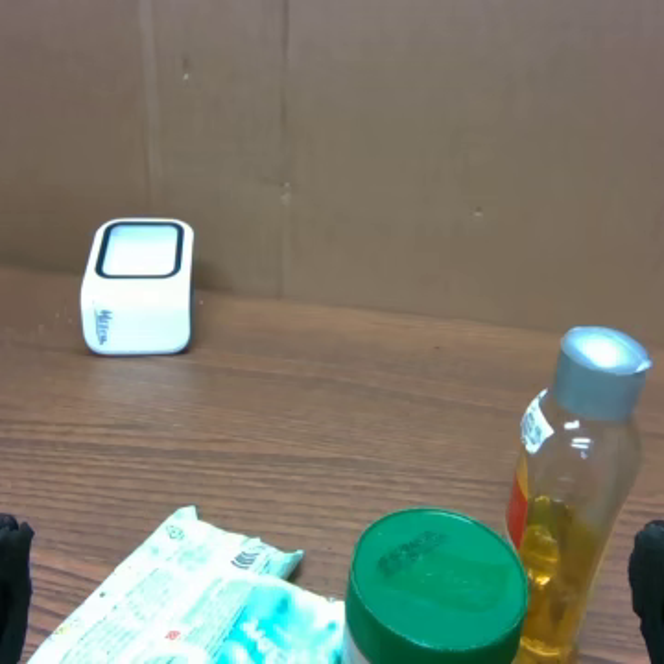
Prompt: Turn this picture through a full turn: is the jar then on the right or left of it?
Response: Right

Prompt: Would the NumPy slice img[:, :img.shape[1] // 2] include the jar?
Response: No

